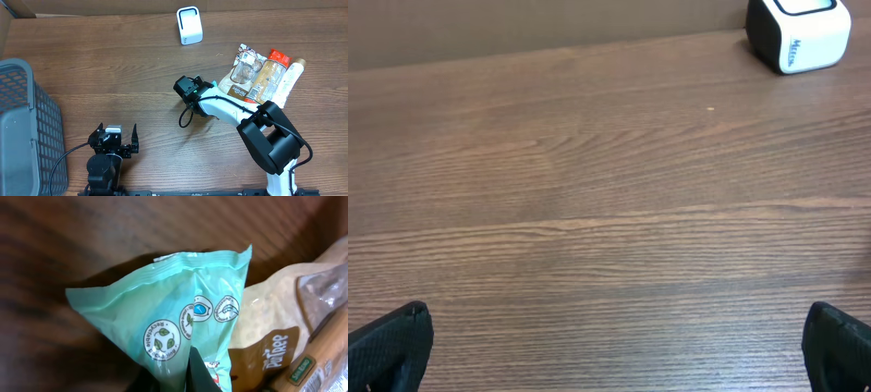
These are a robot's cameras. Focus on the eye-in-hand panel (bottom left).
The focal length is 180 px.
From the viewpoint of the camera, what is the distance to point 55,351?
3.08 inches

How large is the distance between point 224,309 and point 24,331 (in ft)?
0.316

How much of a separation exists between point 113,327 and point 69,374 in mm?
35

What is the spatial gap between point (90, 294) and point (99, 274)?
1.0cm

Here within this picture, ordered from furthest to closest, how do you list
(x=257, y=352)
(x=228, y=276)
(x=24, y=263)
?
(x=257, y=352)
(x=228, y=276)
(x=24, y=263)

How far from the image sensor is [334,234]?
0.202 m

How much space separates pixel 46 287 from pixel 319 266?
189 millimetres

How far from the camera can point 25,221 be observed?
63mm

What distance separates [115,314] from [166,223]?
2.06 inches

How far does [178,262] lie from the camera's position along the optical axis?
0.298 feet

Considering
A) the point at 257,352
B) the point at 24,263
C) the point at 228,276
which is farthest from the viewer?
the point at 257,352

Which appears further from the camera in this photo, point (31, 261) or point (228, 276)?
point (228, 276)

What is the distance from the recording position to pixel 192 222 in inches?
3.89

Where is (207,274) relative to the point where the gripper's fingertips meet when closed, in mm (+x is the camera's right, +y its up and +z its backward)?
(20, 46, -5)

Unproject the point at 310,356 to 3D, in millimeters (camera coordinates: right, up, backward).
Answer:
(115, -52, -145)

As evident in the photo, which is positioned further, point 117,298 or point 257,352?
point 257,352

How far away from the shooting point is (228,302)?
104mm

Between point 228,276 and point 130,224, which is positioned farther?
point 228,276

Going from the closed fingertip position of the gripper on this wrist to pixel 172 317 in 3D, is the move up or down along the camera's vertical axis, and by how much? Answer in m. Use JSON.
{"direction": "up", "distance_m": 0.024}

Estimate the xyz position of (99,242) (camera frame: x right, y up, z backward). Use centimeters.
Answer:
(-3.2, 2.2, -7.7)

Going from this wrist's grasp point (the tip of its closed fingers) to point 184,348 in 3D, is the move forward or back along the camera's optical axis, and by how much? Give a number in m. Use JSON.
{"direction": "back", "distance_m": 0.018}

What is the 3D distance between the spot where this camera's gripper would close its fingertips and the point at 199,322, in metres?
0.024

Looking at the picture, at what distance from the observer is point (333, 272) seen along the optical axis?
146mm

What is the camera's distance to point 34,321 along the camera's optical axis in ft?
0.235

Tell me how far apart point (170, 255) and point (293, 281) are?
107 millimetres

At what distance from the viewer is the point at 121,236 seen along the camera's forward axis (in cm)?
8.1

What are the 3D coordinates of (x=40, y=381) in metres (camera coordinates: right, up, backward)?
(-0.059, -0.039, -0.078)
